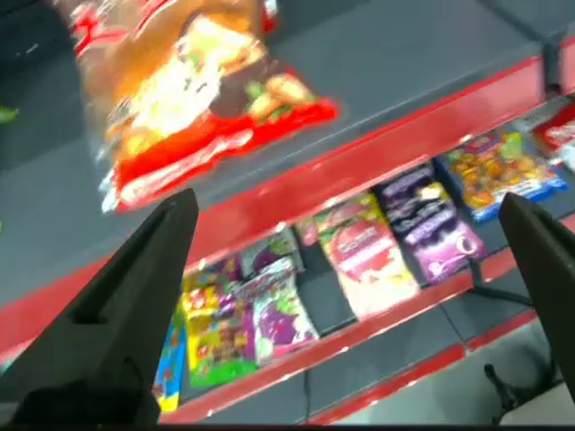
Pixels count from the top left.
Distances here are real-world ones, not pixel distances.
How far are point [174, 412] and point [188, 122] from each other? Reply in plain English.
Approximately 0.53 m.
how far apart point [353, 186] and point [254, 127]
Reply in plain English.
Estimated: 0.08 m.
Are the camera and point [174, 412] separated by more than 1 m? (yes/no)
no
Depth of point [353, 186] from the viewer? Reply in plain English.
0.29 m.
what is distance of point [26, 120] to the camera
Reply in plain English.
I'd estimate 0.41 m.
